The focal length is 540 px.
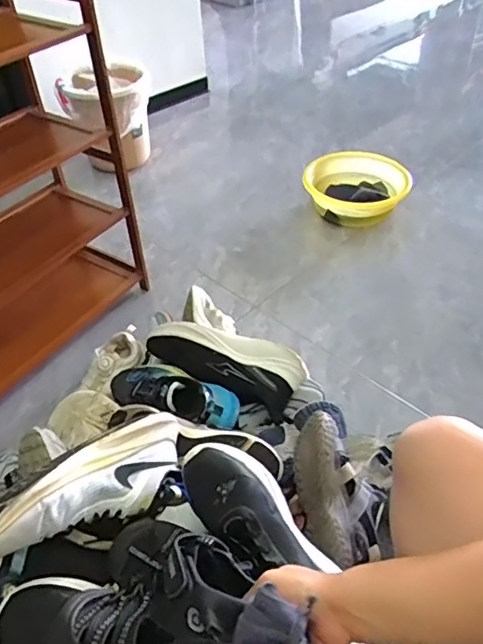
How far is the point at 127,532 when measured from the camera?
2.226 feet

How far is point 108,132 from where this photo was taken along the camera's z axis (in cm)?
102.6

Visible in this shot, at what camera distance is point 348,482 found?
773mm

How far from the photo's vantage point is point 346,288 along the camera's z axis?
1.273m

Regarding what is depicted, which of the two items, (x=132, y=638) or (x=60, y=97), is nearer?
(x=132, y=638)

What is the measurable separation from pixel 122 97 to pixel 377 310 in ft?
2.982

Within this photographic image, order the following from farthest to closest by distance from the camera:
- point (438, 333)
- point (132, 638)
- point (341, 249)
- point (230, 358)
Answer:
1. point (341, 249)
2. point (438, 333)
3. point (230, 358)
4. point (132, 638)

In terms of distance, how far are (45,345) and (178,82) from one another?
4.308 ft

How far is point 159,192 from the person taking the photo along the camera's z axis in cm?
165.4

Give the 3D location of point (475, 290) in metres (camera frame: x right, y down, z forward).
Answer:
(0.557, -0.076, 1.259)

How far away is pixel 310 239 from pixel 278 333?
353 millimetres

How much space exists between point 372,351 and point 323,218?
0.472 metres

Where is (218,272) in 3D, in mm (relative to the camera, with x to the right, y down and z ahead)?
(-56, -122, 1322)

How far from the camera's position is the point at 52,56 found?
1.465 m

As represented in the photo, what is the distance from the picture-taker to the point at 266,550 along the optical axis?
63.9 cm

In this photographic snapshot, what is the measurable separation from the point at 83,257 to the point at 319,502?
31.83 inches

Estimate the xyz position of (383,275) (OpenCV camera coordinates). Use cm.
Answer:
(35.1, -11.5, 131.4)

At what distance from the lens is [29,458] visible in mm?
812

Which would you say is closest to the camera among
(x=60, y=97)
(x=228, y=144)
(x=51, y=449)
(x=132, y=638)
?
(x=132, y=638)

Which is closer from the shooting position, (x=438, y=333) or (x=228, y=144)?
(x=438, y=333)

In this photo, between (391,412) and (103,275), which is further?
(103,275)

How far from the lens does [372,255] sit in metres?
1.383

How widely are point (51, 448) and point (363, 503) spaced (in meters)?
0.457
